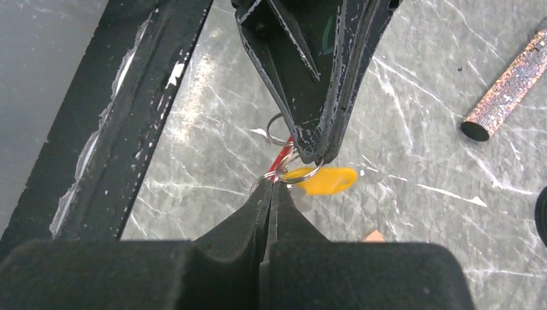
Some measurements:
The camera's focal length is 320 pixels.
- What's the depth of pixel (x=529, y=212) in this frame?
- 0.42 meters.
- Work out how far pixel (x=445, y=143) is from the camera's viewpoint.
- 0.42 meters.
- Tell me the distance from the viewpoint to pixel (x=382, y=3).
- 0.14 meters.
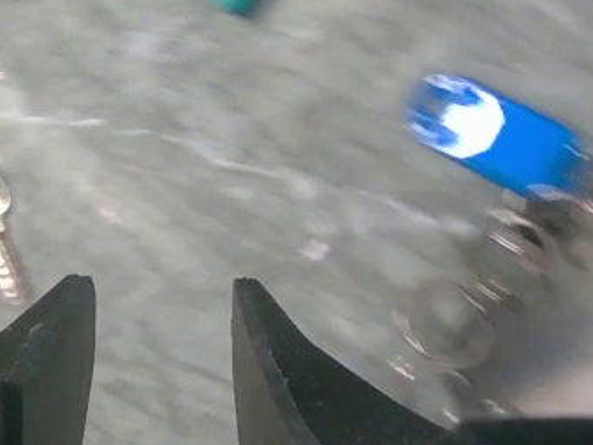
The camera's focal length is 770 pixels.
- What's the depth of pixel (x=248, y=262) in this frame?
- 0.25 meters.
- Work out how far pixel (x=338, y=60) is from the camera's viewpoint.
- 0.24 meters.
- Tell me the distance from the viewpoint to pixel (x=338, y=285).
- 0.24 meters.
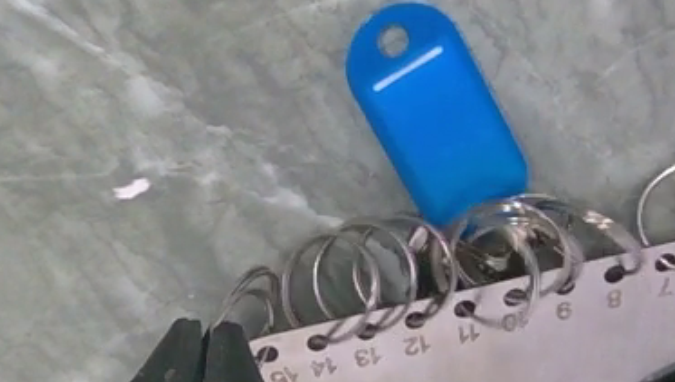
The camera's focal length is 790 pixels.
- What's the depth of pixel (x=364, y=297) in this frame?
- 0.17 meters.
- Work out how far pixel (x=433, y=53) is from the camera's viewpoint.
- 0.15 meters.
- Tell me the distance from the viewpoint to pixel (x=147, y=276).
- 0.17 meters.
